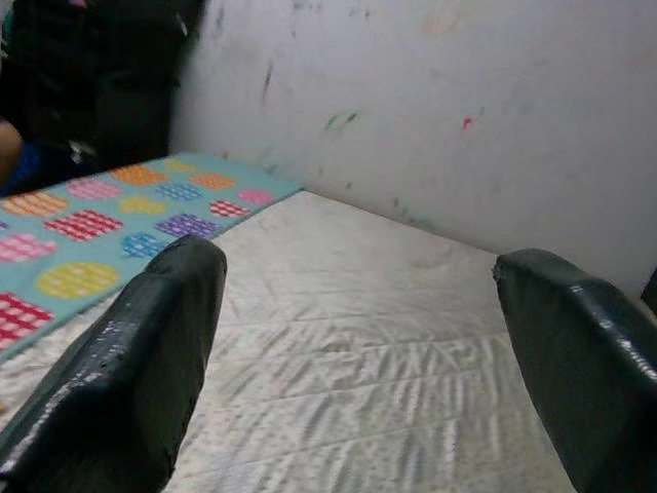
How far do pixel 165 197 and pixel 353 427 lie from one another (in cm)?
90.9

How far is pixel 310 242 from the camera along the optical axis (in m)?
1.21

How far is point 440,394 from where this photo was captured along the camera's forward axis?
75.5 cm

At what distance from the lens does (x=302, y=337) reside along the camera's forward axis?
0.81 metres

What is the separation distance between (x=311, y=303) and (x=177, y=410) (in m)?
0.86

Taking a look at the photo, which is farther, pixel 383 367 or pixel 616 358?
pixel 383 367

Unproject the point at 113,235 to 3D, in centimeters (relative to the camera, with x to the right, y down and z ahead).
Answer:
(-51.4, -1.8, 100.5)

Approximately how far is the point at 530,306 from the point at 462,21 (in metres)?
1.46

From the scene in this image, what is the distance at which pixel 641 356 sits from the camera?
0.06 metres

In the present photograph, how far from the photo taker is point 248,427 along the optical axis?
604 mm

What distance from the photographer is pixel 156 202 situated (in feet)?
3.98

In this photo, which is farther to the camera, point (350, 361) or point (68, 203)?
point (68, 203)

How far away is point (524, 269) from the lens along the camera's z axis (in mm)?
91

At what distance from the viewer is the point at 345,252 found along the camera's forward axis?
3.966 ft

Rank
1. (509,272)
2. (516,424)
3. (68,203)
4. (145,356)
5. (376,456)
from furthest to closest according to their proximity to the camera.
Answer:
(68,203), (516,424), (376,456), (509,272), (145,356)

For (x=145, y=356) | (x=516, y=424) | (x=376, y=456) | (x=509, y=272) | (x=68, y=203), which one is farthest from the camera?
(x=68, y=203)

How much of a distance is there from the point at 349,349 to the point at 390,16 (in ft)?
3.63

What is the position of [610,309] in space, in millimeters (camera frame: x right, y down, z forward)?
(46, 11, 68)

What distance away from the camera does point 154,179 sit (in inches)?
53.24

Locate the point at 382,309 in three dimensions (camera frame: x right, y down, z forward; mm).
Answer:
(127, 154, 968)

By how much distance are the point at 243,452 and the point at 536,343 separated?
569mm

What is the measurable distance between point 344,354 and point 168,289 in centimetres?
75.4

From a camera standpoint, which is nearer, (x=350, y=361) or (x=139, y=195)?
(x=350, y=361)
